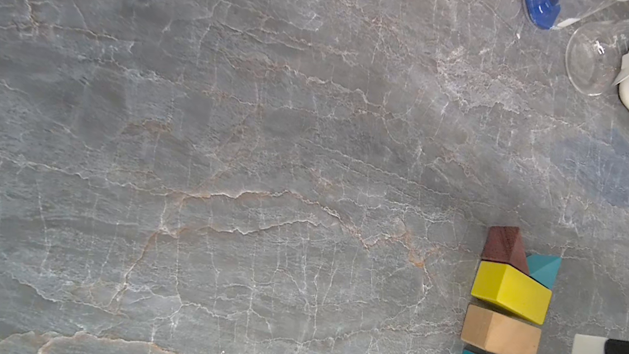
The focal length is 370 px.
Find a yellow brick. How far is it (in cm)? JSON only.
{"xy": [502, 287], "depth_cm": 29.5}
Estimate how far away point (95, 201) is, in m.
0.20
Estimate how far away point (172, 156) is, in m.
0.22
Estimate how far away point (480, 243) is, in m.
0.32
